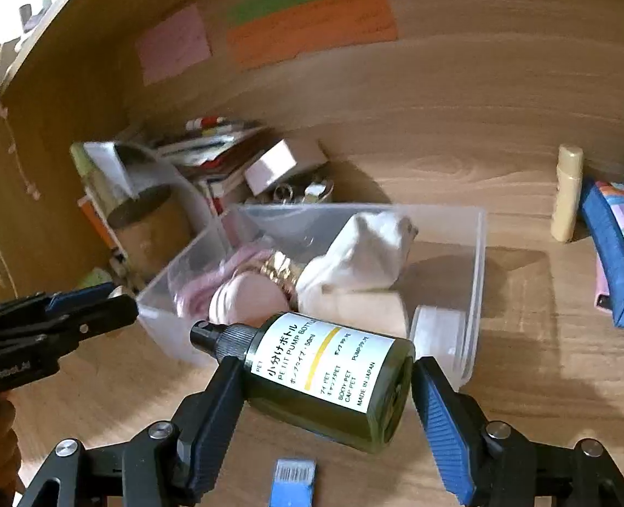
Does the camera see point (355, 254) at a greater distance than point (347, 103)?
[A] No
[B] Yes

[A]

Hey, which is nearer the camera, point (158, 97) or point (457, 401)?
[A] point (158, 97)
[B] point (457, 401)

[B]

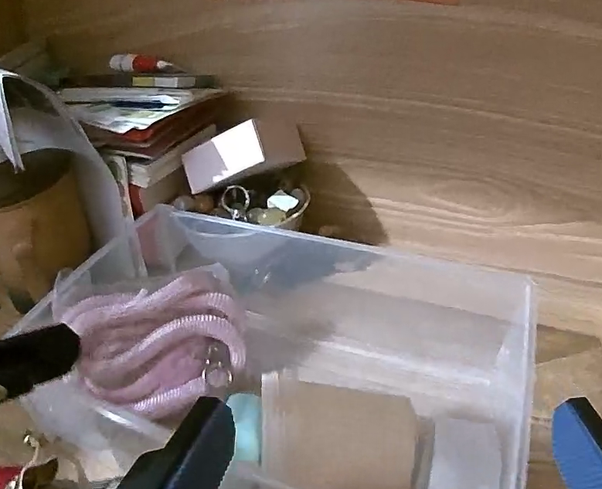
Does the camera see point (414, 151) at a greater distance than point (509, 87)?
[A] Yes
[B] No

[A]

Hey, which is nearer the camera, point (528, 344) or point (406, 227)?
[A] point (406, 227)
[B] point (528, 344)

[B]

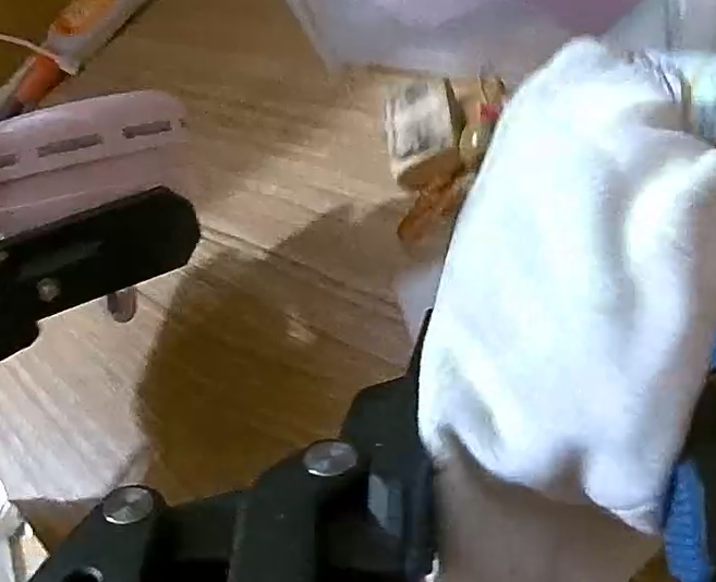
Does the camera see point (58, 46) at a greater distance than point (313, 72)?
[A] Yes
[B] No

[A]

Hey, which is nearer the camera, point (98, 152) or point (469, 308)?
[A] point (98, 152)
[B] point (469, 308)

[B]

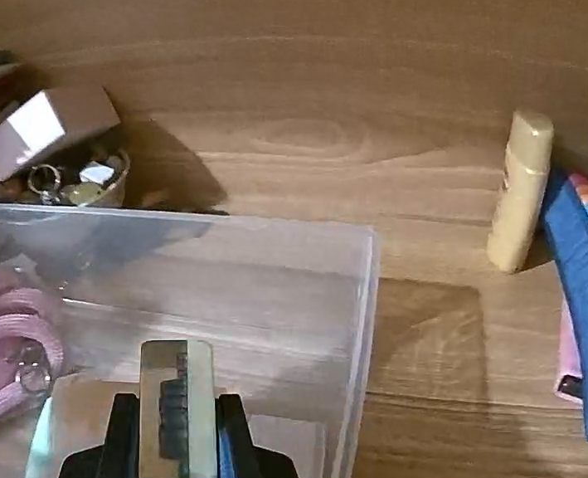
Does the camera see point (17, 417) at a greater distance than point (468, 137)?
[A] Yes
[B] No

[B]

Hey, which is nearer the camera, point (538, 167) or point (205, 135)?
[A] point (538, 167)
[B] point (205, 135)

[A]

